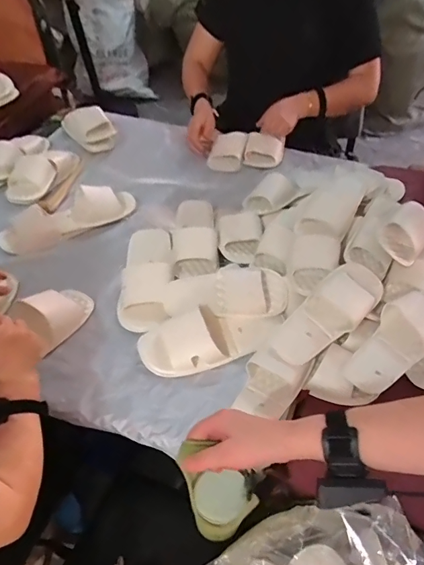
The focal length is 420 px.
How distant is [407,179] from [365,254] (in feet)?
1.85

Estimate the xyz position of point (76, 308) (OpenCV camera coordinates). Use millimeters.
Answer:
(-261, 64, 888)

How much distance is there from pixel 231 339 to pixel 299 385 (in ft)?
0.56

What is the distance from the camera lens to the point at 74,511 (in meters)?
1.17

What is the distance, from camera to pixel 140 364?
79.6cm

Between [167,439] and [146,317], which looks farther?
[146,317]

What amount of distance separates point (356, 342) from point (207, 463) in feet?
1.39

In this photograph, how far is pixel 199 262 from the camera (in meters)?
0.96

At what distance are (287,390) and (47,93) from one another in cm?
132.1

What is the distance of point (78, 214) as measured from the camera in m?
1.12

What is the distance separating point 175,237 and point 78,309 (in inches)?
10.71

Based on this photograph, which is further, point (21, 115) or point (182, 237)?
point (21, 115)

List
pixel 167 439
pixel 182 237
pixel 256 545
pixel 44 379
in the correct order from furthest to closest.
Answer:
pixel 182 237, pixel 44 379, pixel 167 439, pixel 256 545

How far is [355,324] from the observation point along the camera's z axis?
73.1 centimetres

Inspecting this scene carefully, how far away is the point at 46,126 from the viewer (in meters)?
1.56

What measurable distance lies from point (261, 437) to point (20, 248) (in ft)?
2.76

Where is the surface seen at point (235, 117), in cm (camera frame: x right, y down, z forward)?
(11.1, -60.8, 184.6)

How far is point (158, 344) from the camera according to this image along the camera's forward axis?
793 mm

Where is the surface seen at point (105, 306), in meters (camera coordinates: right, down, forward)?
(-0.211, 0.062, 0.908)

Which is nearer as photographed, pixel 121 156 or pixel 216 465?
pixel 216 465

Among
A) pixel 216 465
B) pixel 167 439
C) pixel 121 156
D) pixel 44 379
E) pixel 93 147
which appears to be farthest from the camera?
pixel 121 156

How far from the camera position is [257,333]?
808mm

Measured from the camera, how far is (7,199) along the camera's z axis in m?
1.22
